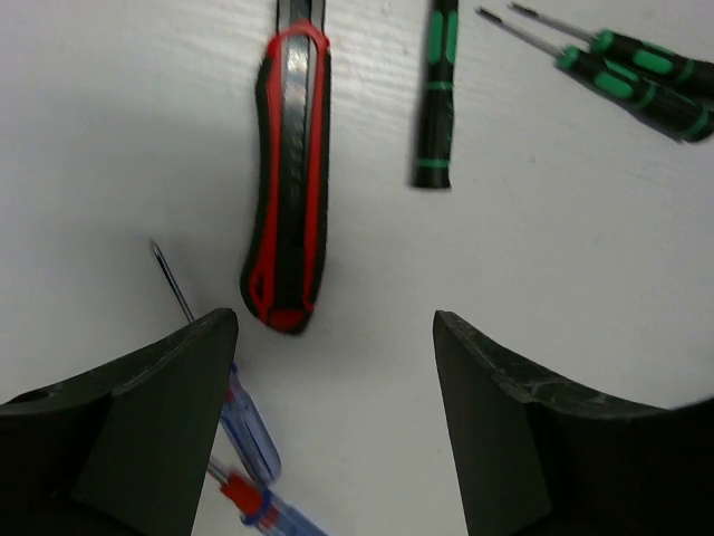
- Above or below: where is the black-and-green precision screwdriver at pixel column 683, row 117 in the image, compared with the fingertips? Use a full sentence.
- In the image, the black-and-green precision screwdriver at pixel column 683, row 117 is above the fingertips.
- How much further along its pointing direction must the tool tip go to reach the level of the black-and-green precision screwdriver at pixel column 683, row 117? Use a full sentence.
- The forward distance from the fingertips along the tool axis to the black-and-green precision screwdriver at pixel column 683, row 117 is 5 in.
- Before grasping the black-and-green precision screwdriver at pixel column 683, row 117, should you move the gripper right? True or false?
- true
